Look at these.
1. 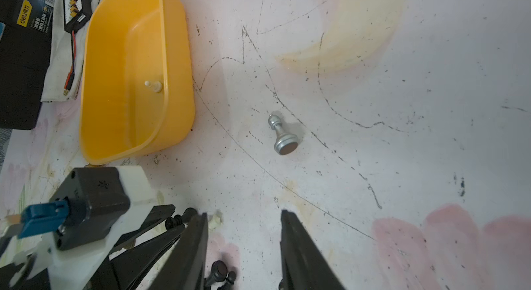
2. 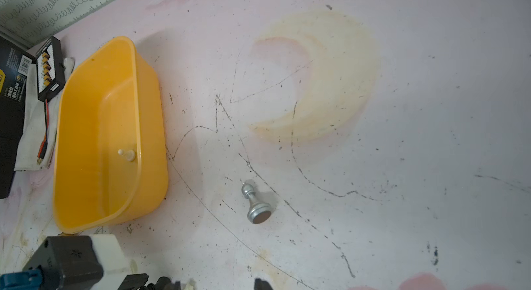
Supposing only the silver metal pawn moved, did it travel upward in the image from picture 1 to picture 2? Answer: no
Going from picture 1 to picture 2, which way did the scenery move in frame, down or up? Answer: down
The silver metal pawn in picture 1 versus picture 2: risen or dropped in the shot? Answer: risen
